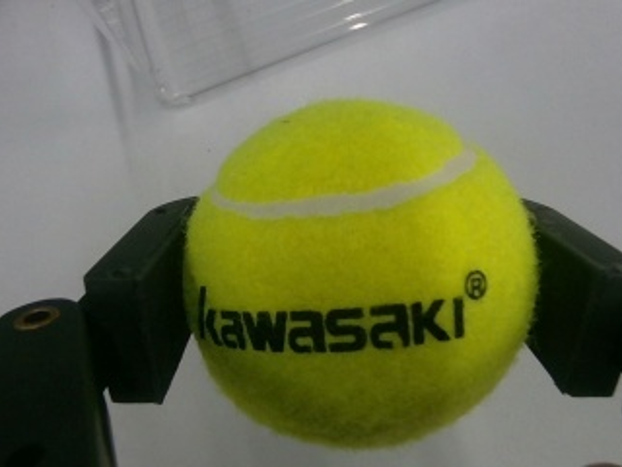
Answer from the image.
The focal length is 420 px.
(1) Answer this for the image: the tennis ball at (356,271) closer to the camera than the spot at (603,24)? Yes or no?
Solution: Yes
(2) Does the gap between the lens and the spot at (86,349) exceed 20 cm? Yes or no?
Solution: No
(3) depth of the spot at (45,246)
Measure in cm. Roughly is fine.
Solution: 20
